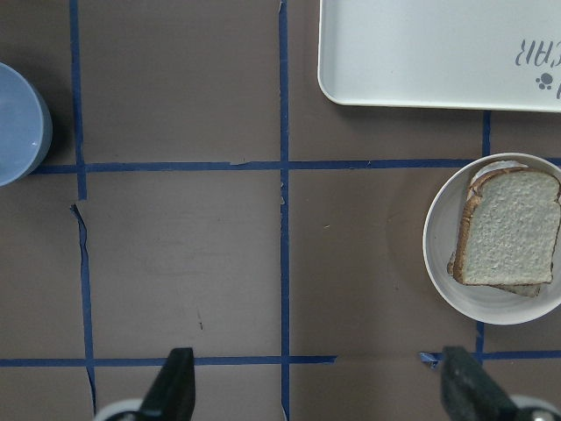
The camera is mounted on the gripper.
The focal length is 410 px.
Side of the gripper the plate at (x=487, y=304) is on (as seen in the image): right
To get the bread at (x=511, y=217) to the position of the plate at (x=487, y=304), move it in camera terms 0.2 in left, 4.2 in down and 1.7 in forward.
